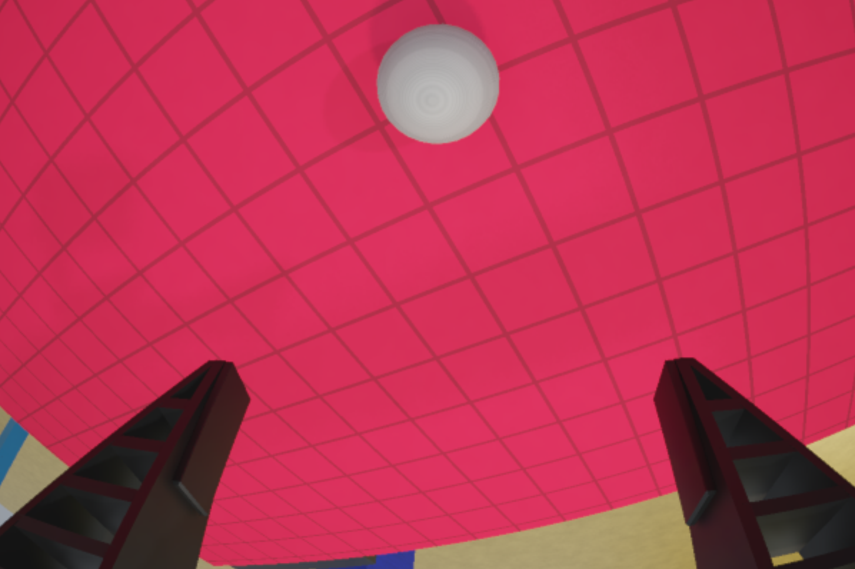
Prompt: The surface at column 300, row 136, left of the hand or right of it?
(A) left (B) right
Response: (A)

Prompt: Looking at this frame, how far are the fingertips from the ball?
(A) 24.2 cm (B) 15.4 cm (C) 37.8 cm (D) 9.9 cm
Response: (D)

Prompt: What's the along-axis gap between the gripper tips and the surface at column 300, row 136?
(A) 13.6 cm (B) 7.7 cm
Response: (A)

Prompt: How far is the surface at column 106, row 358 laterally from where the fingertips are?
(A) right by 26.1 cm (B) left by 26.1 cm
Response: (B)

